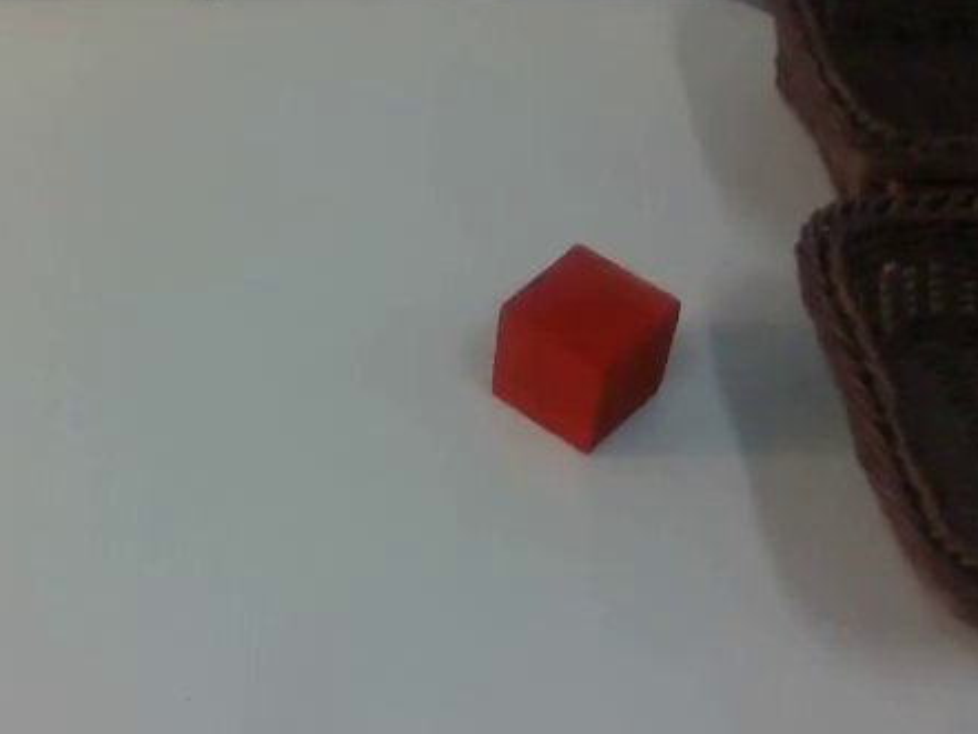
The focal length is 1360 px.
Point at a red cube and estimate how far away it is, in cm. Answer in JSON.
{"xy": [584, 347], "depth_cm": 50.5}
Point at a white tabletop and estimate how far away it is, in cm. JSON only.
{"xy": [127, 382], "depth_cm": 57.2}
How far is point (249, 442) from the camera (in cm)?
54.9
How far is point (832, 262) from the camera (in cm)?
50.3
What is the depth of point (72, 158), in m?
0.667
